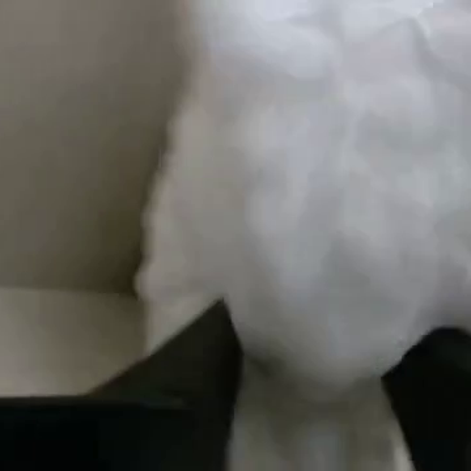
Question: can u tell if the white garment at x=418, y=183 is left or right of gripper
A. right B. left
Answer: A. right

